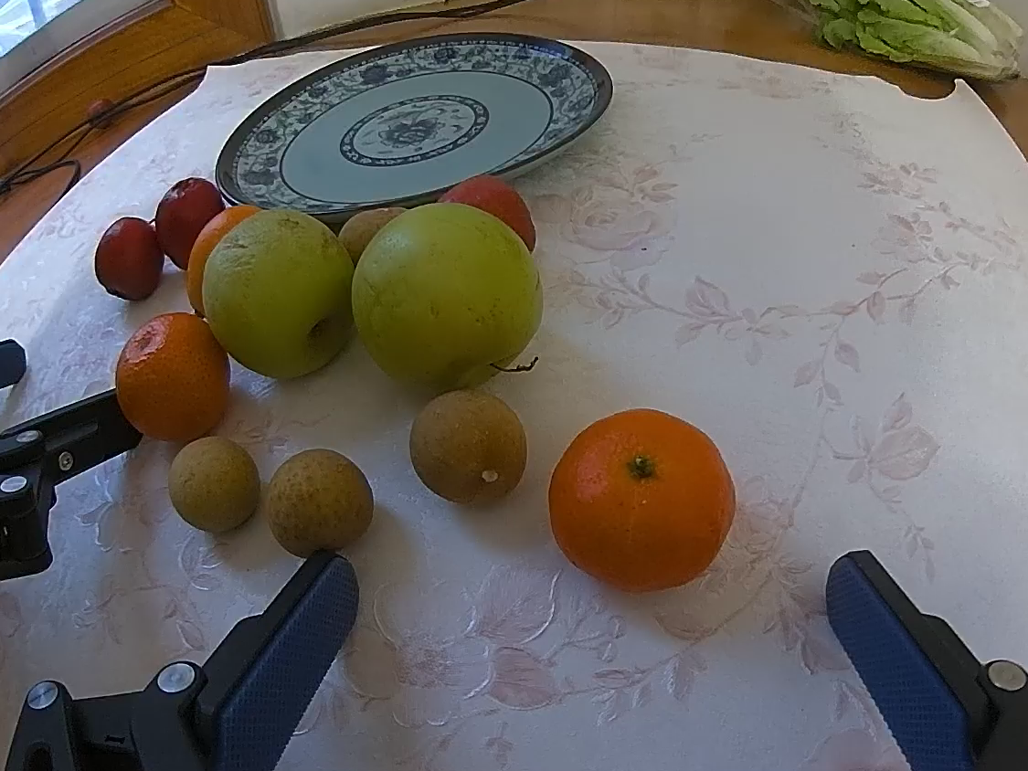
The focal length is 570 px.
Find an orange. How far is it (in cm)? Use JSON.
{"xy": [640, 498], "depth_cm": 9.7}
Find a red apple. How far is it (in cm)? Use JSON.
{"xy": [127, 254], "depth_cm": 15.0}
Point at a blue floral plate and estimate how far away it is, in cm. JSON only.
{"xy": [386, 126], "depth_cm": 22.6}
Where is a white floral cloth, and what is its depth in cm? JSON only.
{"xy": [534, 765], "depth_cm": 9.0}
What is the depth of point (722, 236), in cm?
18.1
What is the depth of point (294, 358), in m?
0.131
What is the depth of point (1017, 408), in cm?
13.6
